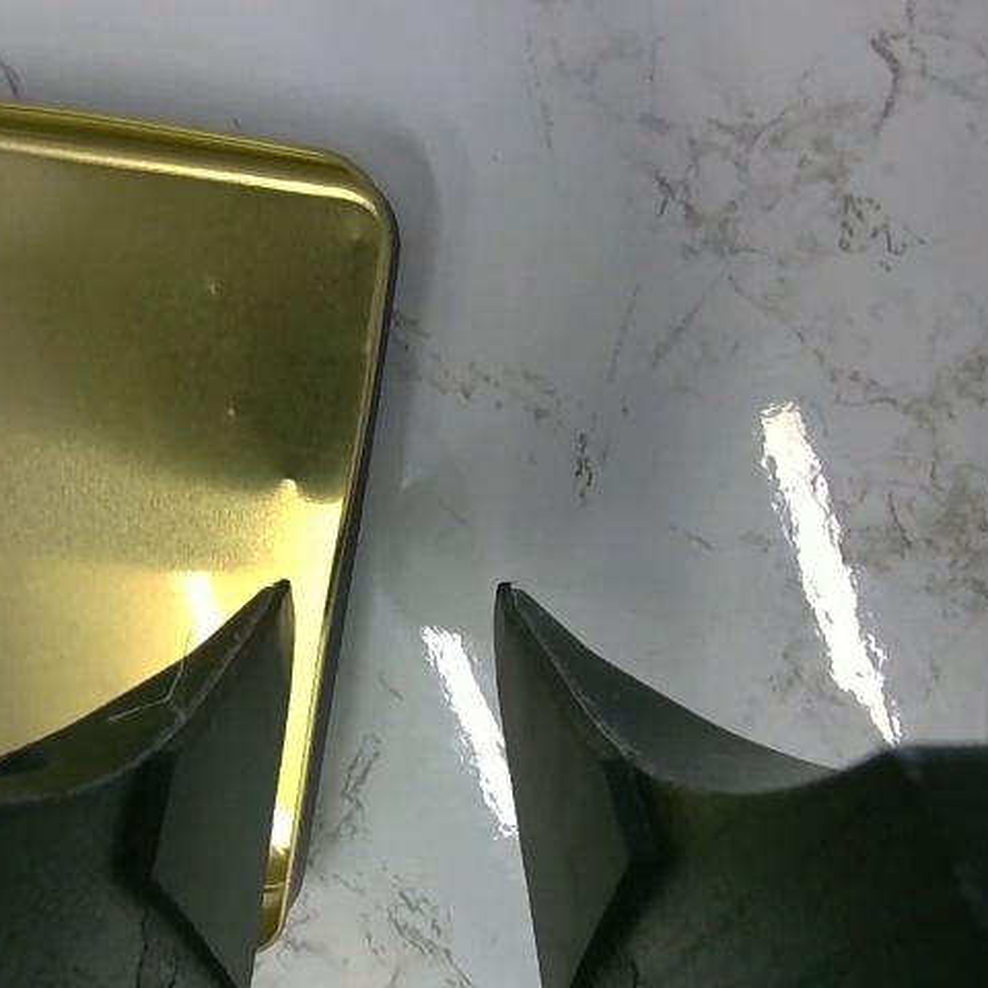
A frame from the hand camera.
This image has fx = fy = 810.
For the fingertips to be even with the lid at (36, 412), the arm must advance 5.2 cm.
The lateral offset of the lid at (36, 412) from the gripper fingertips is 8.1 cm left.
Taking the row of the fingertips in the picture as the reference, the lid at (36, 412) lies above it.
